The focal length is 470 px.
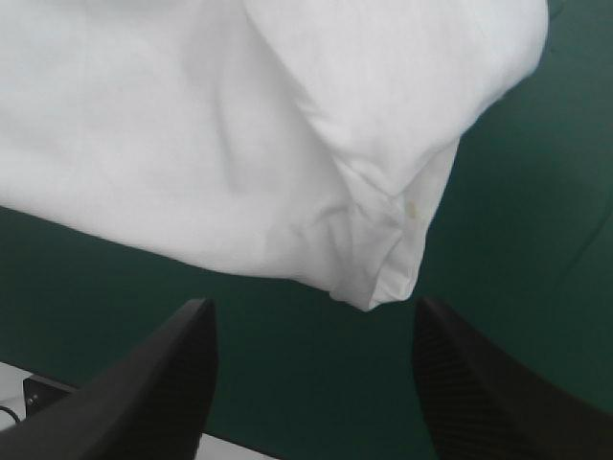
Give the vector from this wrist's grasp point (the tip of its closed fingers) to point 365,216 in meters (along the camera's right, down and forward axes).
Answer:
(0.017, -0.030, 0.026)

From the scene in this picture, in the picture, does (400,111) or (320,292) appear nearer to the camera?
(400,111)

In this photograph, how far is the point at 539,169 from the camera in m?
0.160

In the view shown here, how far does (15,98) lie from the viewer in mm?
210

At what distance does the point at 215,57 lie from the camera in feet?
0.586

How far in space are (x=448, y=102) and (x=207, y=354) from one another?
3.79 inches

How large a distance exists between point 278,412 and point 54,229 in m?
0.138

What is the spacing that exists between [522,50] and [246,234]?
0.117 meters

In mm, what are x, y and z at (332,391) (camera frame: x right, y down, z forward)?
(12, 81, 209)

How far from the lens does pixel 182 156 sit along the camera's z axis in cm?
19.6

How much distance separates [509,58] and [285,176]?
0.279 feet

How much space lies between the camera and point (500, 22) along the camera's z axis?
14.0 cm

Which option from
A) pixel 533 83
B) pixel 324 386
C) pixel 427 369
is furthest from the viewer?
pixel 324 386

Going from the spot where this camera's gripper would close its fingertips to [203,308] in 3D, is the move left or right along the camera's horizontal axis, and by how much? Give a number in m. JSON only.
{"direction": "left", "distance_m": 0.025}

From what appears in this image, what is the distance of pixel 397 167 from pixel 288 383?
0.405 feet

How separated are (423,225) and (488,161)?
3.1 cm

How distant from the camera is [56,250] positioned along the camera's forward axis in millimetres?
234

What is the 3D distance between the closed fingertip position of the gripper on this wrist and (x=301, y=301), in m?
0.079

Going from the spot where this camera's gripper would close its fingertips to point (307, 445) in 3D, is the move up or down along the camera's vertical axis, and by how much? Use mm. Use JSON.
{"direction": "down", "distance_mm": 78}

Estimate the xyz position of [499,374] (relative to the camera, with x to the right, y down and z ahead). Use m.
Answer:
(0.034, 0.029, 0.083)

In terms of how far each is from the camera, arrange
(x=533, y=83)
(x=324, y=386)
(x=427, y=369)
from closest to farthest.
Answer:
1. (x=427, y=369)
2. (x=533, y=83)
3. (x=324, y=386)

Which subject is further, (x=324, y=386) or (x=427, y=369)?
(x=324, y=386)

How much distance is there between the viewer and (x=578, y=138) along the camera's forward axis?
0.504 ft

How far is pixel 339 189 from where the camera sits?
0.167 metres

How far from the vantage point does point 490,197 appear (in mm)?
167

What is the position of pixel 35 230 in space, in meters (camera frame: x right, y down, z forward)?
(-0.132, 0.011, 0.234)
